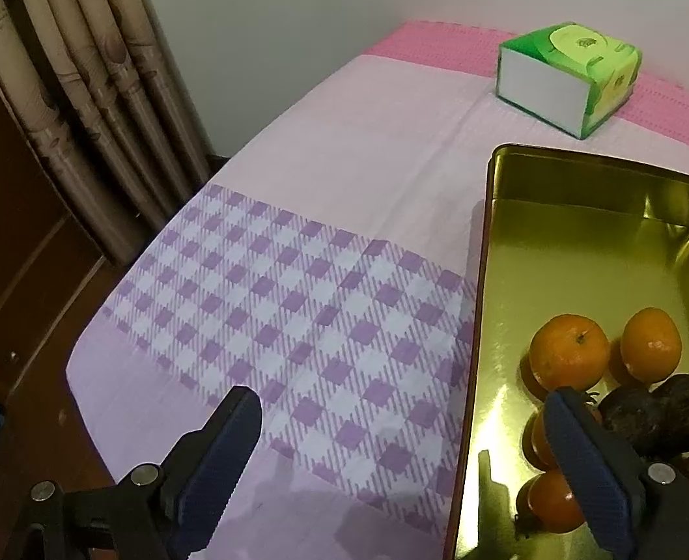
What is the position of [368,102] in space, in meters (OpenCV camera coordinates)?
(0.019, -0.169, 0.357)

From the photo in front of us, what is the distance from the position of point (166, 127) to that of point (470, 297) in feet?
3.31

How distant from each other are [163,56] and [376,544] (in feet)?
3.52

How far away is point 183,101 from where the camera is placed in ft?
3.11

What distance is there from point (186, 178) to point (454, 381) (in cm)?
108.7

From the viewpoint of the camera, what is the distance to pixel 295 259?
260 mm

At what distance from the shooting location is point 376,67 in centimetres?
40.3

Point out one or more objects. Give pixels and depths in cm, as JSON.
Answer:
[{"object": "green tissue pack", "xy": [571, 79], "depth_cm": 25.5}, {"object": "purple checked cloth", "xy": [301, 308], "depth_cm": 23.7}]

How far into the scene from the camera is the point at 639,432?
0.14 metres

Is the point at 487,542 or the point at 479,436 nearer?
the point at 487,542

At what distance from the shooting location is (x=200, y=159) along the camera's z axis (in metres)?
1.06

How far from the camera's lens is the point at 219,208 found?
0.30m

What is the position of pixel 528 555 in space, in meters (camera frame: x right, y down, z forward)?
(0.078, 0.127, 0.137)

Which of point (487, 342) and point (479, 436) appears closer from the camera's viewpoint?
point (479, 436)

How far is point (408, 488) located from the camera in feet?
0.56

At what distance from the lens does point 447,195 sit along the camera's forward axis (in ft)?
0.88

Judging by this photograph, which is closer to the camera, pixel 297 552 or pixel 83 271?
pixel 297 552

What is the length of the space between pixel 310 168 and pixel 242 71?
0.62 meters
